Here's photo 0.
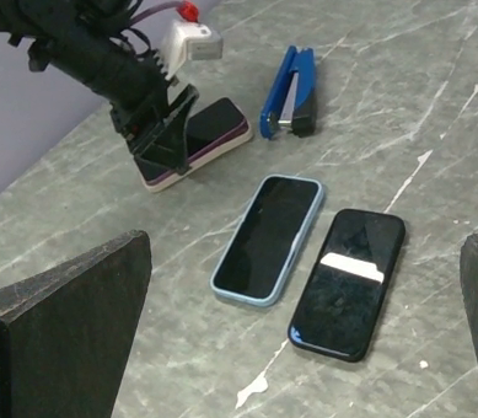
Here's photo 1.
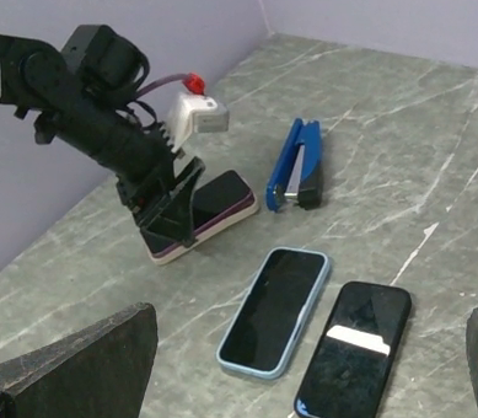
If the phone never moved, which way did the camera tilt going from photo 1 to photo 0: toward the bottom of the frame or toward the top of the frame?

Toward the bottom of the frame.

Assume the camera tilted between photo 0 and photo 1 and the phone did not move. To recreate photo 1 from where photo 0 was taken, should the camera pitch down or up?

Up.

